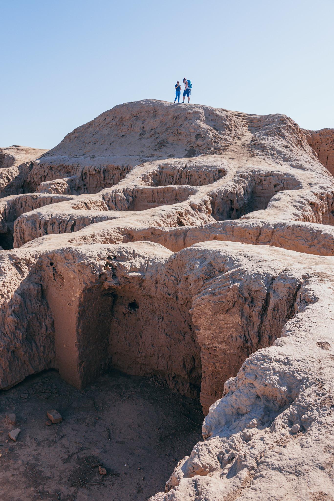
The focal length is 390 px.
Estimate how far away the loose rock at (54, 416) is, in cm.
478.1
